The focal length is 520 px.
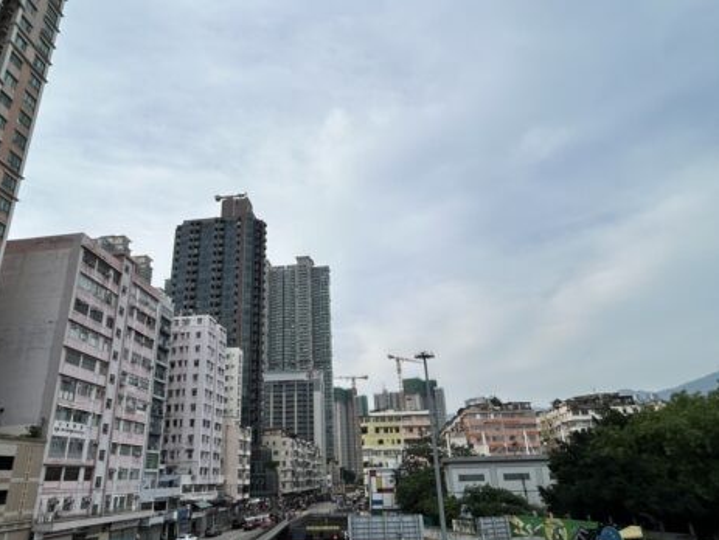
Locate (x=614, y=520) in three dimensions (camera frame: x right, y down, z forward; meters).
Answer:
(27.83, 28.04, 59.61)

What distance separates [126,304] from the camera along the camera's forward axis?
6801 centimetres

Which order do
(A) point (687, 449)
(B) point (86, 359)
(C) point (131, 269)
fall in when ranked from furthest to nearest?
(C) point (131, 269)
(B) point (86, 359)
(A) point (687, 449)

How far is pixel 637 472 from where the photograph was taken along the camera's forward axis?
5456 centimetres

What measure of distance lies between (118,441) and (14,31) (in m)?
49.3

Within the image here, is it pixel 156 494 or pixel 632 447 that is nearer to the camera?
pixel 632 447

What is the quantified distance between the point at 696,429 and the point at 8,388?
67.6 m

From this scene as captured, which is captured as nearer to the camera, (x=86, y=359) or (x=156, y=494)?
(x=86, y=359)

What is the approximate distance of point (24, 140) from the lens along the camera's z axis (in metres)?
54.9

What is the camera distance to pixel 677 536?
52662 mm

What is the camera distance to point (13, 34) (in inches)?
2145

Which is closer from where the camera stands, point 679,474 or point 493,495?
point 679,474

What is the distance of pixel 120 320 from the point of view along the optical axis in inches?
2597

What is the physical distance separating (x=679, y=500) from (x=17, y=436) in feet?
206

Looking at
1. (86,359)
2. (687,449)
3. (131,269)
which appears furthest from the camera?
(131,269)

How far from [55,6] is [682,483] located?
282 ft

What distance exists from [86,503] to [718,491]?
62969 mm

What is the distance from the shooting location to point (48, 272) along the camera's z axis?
2261 inches

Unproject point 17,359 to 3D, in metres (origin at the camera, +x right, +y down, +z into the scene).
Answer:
(-37.56, 9.87, 53.54)

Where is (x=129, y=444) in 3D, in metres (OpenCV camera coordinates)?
(-30.80, 23.34, 65.94)

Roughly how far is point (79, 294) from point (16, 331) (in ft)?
25.2

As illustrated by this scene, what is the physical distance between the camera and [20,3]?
5632 centimetres

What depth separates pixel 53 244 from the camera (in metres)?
58.9
